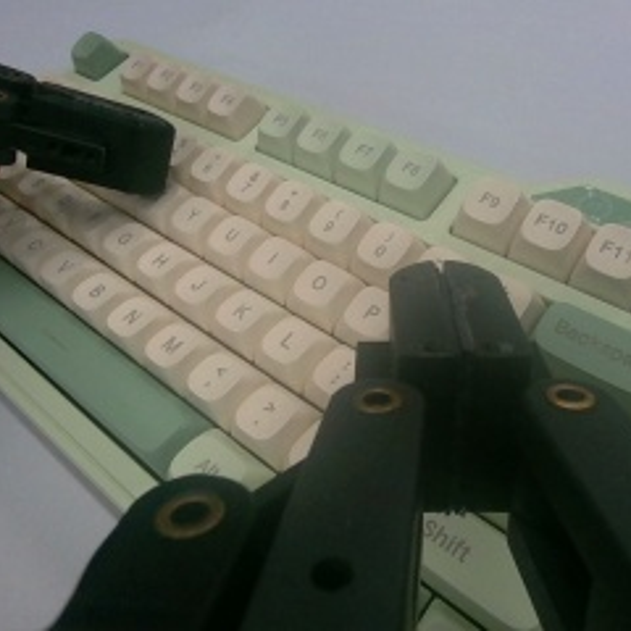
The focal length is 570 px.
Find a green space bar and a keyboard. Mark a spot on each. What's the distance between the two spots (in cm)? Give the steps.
Green space bar: pixel (138, 411), depth ≈ 15.1 cm
Keyboard: pixel (161, 319), depth ≈ 16.7 cm
Gap across the image ≈ 2.4 cm
Depth gap = 16.7 - 15.1 = 1.6 cm
Straight-line distance = sqrt(gap across the image^2 + depth gap^2) = sqrt(2.4^2 + 1.6^2) = 2.9 cm
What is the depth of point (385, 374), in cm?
8.6
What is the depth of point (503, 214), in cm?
16.0
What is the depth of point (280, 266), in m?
0.169
